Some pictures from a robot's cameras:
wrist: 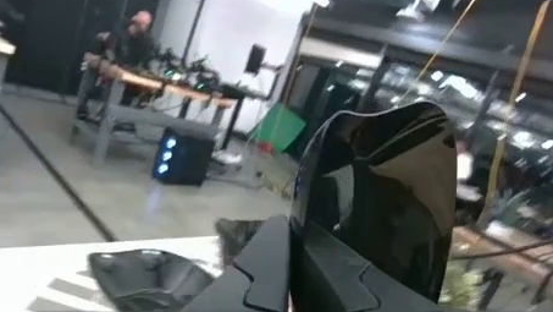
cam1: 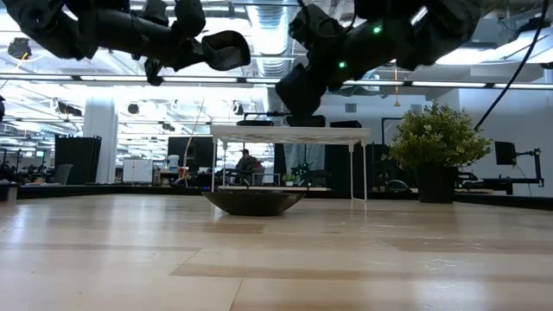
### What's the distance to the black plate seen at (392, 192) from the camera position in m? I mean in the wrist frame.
0.12m.

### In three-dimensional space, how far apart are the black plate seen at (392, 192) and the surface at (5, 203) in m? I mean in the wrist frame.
2.60m.

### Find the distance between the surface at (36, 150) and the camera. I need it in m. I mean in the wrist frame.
3.06m.

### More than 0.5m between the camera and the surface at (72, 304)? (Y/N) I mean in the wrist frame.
N.

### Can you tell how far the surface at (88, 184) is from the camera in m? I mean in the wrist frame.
2.83m.

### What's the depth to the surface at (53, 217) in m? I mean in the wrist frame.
2.21m.

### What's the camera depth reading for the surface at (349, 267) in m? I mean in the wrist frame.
0.07m.

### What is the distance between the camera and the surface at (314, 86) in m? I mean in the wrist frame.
4.84m.

